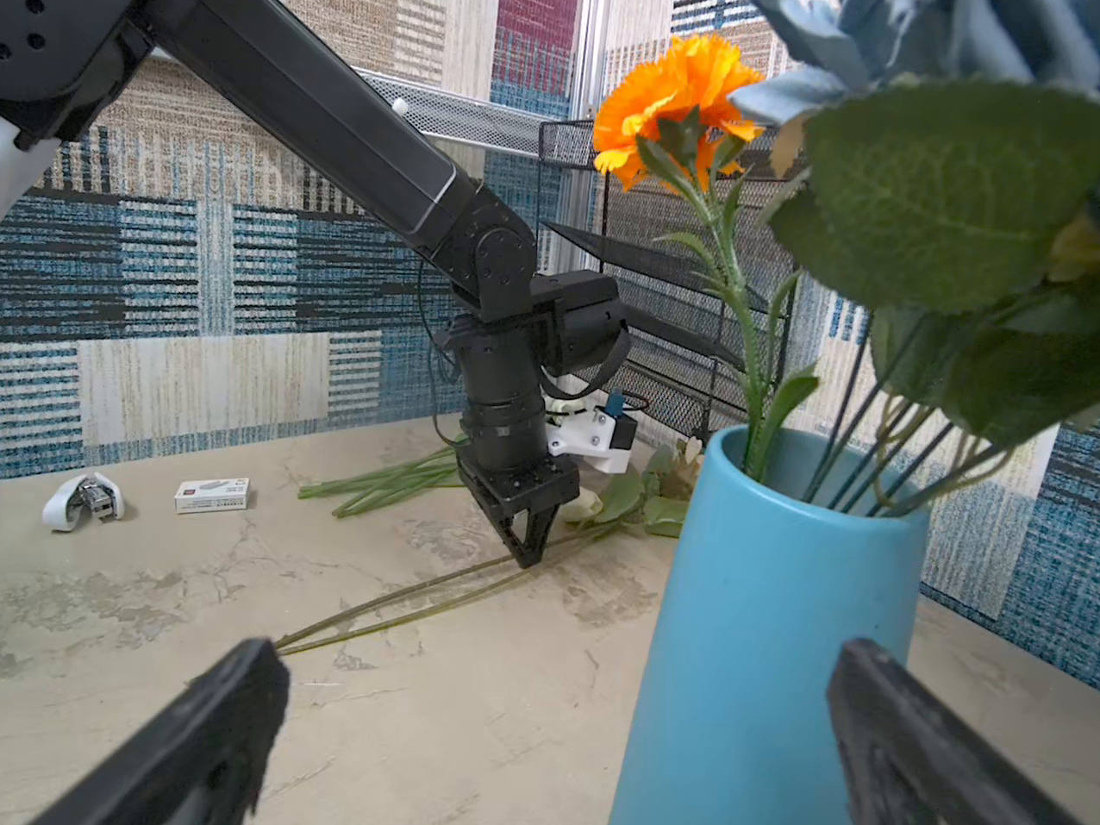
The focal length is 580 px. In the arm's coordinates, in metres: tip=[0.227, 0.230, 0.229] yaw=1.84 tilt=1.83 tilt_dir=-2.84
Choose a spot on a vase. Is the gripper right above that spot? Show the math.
Vase: at (750, 644)
Where the gripper would land: below the picture
Gap right in the picture ≈ 0.068 m
Gap up in the picture ≈ 0.078 m
Picture right, in the arm's axes = (cos(yaw), sin(yaw)) = (cos(1.84), sin(1.84)) = (-0.266, 0.964)
Picture up, in the arm's axes = (-sin(yaw), cos(yaw)) = (-0.964, -0.266)
Move = gap right × picture right + gap up × picture up = 0.068 × (-0.266, 0.964) + 0.078 × (-0.964, -0.266) = (-0.093, 0.045) m
New position = tip + move = (0.227, 0.230) + (-0.093, 0.045) = (0.134, 0.275) m
Distance to move = √((-0.093)² + 0.045²) = 0.103 m
Lined up (within 0.02 m)? 0.103 ≥ 0.02, so no
